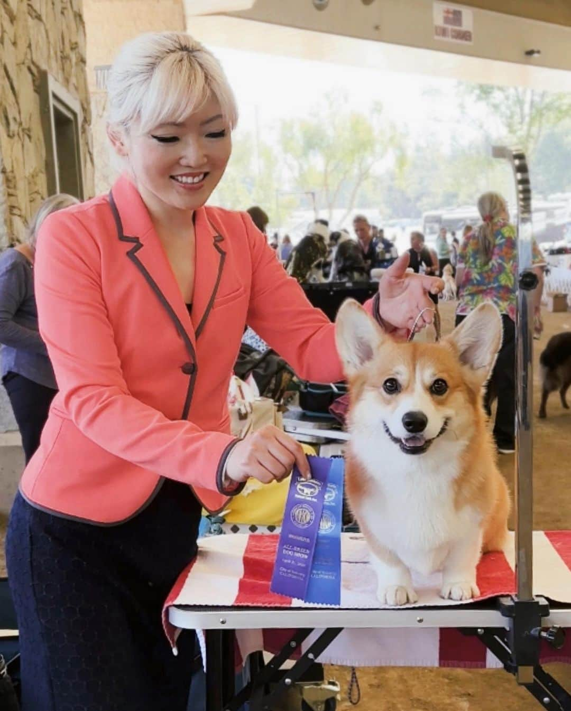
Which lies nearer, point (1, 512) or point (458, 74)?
point (1, 512)

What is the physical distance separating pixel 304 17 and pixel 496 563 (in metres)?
9.50

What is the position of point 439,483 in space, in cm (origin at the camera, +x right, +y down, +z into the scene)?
(26, 22, 126)

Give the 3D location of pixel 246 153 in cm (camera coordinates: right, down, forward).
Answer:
(-103, -535, 1977)

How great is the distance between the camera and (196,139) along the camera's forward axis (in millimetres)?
1173

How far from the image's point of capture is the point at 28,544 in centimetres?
122

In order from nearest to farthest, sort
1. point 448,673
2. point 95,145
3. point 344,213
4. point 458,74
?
point 448,673 → point 95,145 → point 458,74 → point 344,213

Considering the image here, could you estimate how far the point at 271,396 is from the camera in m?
4.09

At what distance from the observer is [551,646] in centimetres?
128

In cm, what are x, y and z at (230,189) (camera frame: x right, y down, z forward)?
(-148, -445, 2000)

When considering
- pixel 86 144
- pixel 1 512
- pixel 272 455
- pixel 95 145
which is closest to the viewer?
pixel 272 455

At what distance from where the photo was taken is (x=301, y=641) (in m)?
1.31

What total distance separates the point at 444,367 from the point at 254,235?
0.45 metres

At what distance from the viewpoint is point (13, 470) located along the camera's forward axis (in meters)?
3.94

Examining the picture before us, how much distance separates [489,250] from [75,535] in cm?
363

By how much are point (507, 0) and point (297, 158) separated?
8.94 meters

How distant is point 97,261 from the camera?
1177mm

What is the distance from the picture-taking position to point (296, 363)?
1454mm

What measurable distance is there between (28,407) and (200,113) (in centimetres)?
248

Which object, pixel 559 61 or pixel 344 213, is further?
pixel 344 213

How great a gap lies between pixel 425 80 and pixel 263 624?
50.7ft

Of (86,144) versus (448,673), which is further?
(86,144)

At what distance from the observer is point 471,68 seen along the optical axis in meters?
12.4
